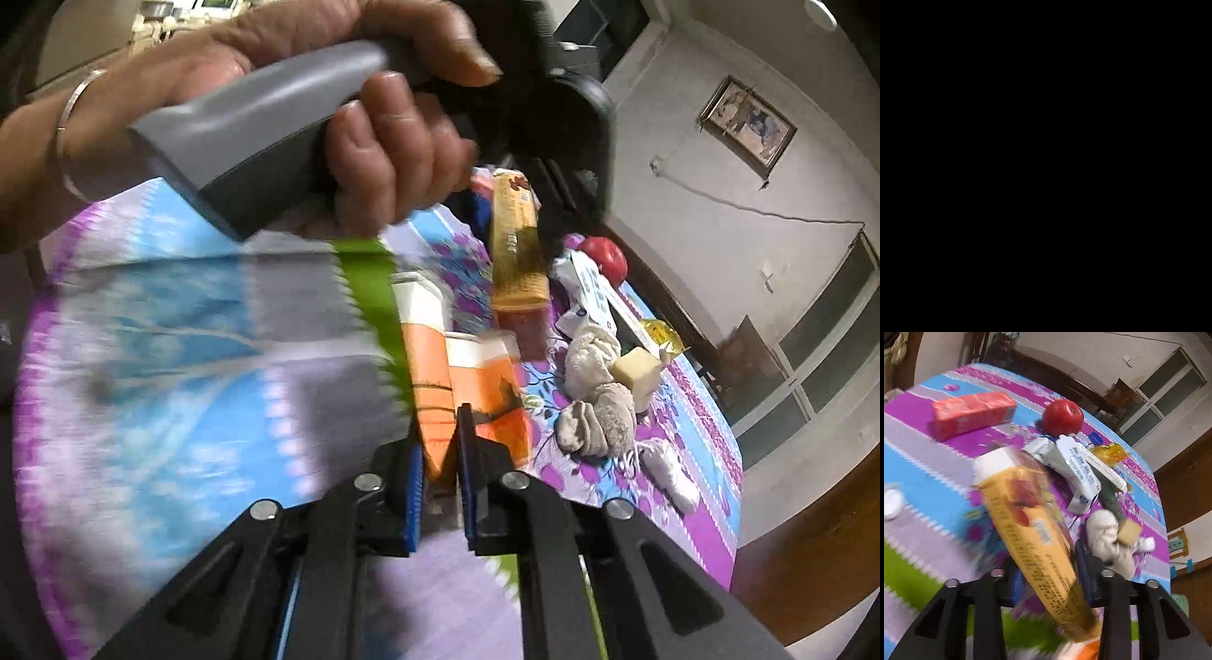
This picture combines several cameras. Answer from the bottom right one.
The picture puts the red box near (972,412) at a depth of 18.7cm.
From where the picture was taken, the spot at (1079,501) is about 20.9cm away.
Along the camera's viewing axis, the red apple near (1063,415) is 24.9cm out.
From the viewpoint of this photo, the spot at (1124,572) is 17.9cm away.
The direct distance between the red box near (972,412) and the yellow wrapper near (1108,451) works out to 26.3cm.
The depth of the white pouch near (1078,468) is 21.7cm.
